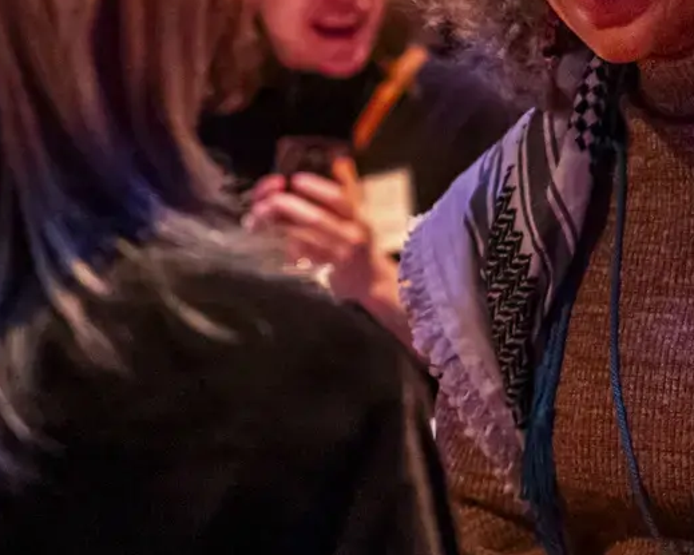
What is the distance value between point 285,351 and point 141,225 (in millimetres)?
116

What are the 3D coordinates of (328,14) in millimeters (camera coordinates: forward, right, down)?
(3078, -35, -492)

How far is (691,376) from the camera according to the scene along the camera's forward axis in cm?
151

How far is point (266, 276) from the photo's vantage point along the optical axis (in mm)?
963

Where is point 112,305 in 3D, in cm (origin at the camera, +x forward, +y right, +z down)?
(94, -13, 2)

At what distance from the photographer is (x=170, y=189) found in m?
0.99

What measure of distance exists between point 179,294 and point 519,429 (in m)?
0.80

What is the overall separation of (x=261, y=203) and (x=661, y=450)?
962 mm

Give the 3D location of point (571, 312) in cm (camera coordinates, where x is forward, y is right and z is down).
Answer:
(164, 22, 3)

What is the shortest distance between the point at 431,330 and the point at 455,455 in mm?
133

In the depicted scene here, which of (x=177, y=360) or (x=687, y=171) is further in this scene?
(x=687, y=171)

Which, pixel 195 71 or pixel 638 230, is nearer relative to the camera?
pixel 195 71

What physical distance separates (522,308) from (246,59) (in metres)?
1.52

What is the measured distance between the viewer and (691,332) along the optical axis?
152cm

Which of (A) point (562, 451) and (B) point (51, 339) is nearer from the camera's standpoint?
(B) point (51, 339)

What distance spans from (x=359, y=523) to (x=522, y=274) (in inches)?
29.8

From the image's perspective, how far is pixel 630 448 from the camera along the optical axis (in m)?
1.54

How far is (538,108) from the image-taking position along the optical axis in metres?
1.74

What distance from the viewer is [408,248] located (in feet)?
5.84

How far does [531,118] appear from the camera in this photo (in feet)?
5.68

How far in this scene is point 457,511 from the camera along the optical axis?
5.78 ft
